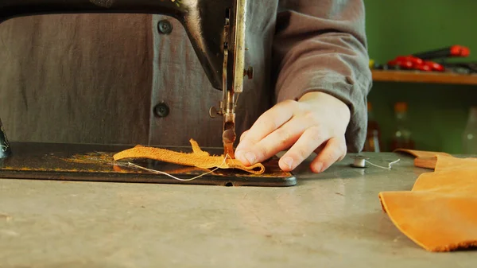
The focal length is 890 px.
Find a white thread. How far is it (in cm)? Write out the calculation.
Position in the image: (176, 177)
Edge pixels: (128, 165), (224, 163)
Size in the image = √((224 - 128)² + (165 - 163)²) = 96 px
True size ≈ 11.4 cm
Distance = focal length · true size / size in the image = 890 · 11.4 / 96 = 105.7 cm
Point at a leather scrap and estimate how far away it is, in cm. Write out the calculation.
Position in the image: (188, 158)
Edge pixels: (116, 153), (264, 166)
Size in the image = √((264 - 116)² + (166 - 153)²) = 149 px
True size ≈ 18.2 cm
Distance = focal length · true size / size in the image = 890 · 18.2 / 149 = 108.7 cm
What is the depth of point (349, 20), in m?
1.441
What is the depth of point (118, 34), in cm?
141.5
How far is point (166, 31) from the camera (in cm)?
141.1
